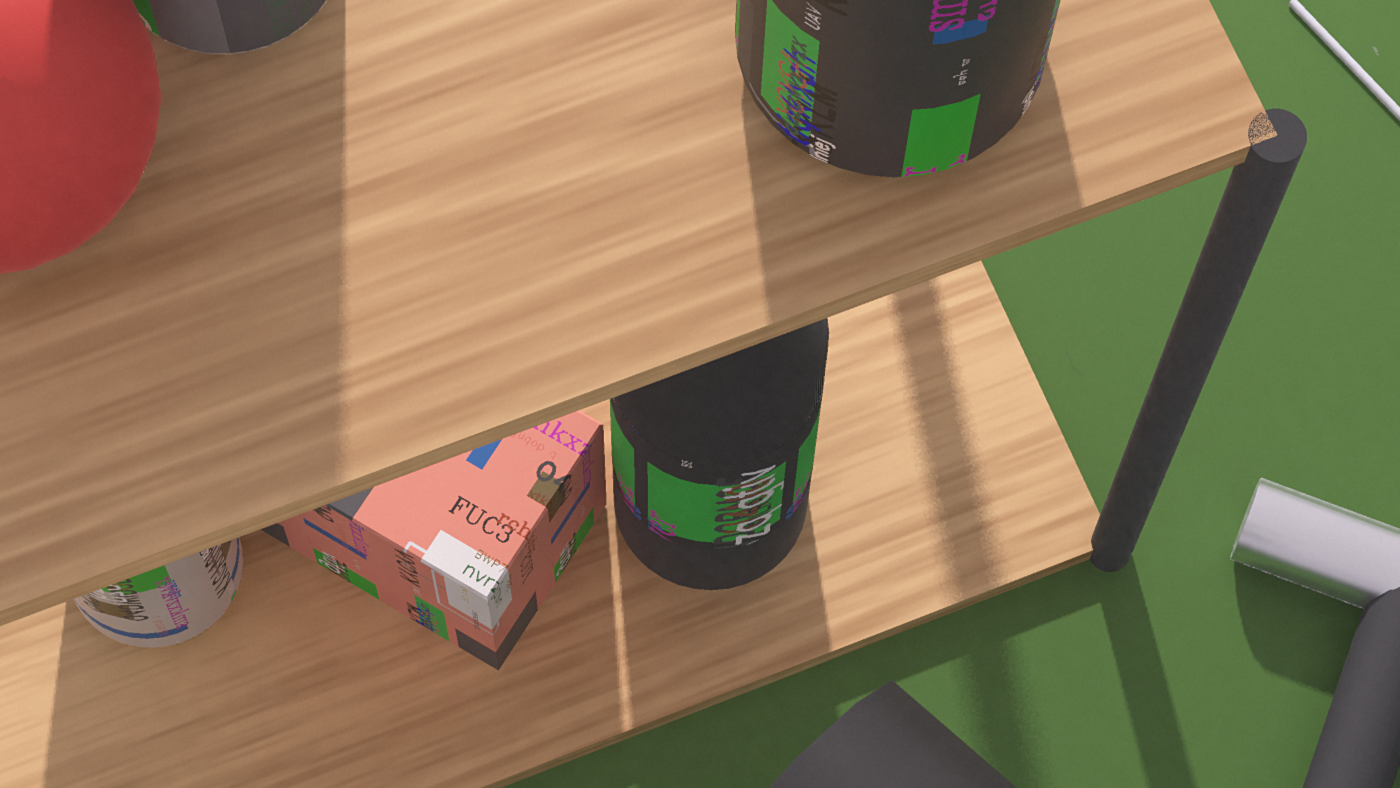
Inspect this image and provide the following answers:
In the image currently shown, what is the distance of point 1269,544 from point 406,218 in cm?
37.2

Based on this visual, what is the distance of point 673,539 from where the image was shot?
1004mm

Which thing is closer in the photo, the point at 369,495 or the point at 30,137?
the point at 30,137

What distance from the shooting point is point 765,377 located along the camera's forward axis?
901 mm

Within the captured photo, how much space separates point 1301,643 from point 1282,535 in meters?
0.038

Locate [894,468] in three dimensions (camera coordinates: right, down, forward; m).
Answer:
(0.060, 0.023, 1.058)

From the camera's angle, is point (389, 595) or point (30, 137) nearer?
point (30, 137)

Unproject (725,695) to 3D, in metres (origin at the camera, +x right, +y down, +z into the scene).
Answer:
(0.008, 0.091, 1.035)

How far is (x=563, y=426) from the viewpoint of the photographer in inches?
38.74

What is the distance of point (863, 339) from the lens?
1.073m

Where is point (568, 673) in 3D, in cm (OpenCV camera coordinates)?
(-4.0, 8.5, 103.4)

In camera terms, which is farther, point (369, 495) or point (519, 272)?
point (369, 495)

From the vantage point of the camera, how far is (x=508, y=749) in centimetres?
102.5

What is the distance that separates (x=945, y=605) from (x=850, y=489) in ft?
0.154

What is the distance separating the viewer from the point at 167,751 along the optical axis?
102.4 centimetres

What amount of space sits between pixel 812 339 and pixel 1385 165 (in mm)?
280

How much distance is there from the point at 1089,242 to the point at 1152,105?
322 mm

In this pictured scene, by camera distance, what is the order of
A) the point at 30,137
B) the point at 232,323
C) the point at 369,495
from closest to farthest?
the point at 30,137 < the point at 232,323 < the point at 369,495

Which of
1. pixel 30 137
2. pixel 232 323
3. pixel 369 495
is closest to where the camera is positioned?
pixel 30 137

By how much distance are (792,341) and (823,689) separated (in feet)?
0.579

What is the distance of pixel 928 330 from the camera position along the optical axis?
42.30 inches

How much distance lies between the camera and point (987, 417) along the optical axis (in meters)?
1.064

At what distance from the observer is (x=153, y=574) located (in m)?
0.968
